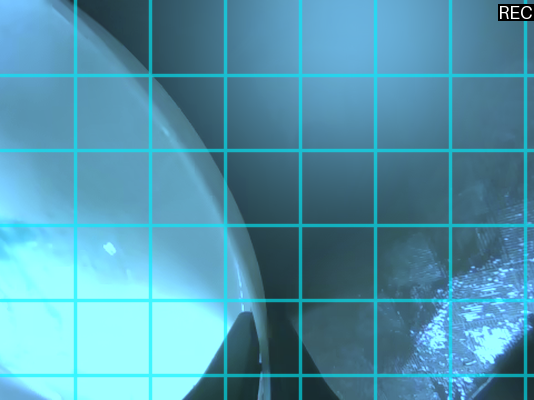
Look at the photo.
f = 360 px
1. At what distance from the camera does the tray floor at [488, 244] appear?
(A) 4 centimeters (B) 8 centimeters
B
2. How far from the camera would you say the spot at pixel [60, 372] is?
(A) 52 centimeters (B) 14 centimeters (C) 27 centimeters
B
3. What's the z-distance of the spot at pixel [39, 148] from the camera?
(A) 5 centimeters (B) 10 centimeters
B
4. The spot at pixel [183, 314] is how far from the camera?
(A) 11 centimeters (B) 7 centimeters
A
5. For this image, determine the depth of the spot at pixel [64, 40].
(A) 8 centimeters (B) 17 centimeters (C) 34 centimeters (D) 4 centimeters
A
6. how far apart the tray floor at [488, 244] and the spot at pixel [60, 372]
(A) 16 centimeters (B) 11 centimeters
A
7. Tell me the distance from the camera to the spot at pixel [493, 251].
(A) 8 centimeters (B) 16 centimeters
A
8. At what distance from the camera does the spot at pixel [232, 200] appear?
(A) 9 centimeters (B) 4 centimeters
A
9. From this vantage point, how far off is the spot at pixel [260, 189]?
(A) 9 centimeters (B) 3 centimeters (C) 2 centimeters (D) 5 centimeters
A
